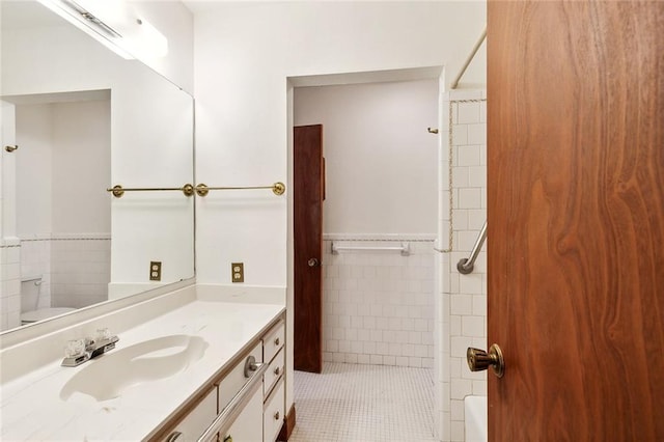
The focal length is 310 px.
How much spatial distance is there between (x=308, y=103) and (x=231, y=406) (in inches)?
98.0

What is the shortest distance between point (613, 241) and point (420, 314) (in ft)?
8.09

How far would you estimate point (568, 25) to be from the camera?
1.49 ft

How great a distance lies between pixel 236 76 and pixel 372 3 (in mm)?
876

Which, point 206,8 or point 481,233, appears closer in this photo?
point 481,233

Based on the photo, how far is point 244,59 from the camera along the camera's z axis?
1853 mm

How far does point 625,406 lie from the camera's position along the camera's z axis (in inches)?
14.1

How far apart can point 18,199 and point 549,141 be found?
145 cm

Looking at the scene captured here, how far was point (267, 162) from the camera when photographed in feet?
6.04

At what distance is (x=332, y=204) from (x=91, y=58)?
6.31ft

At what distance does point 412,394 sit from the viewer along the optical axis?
2.26 meters

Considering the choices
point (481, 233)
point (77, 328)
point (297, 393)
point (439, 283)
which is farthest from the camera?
point (297, 393)

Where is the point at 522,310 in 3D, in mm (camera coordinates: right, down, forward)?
(349, 165, 573)

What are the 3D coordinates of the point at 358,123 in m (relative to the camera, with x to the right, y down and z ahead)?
(0.24, -0.87, 2.80)

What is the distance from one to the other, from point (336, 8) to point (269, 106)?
2.15ft

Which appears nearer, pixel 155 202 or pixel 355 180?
pixel 155 202

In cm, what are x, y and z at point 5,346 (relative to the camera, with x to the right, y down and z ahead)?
(-99, 38, 95)

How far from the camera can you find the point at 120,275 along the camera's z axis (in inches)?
55.1

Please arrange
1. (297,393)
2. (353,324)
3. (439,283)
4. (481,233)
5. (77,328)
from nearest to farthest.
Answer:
(77,328) < (481,233) < (439,283) < (297,393) < (353,324)

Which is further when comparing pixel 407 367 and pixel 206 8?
pixel 407 367

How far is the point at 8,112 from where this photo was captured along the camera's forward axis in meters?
0.98

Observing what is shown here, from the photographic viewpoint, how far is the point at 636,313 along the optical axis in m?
0.35

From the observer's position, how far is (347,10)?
1744 mm
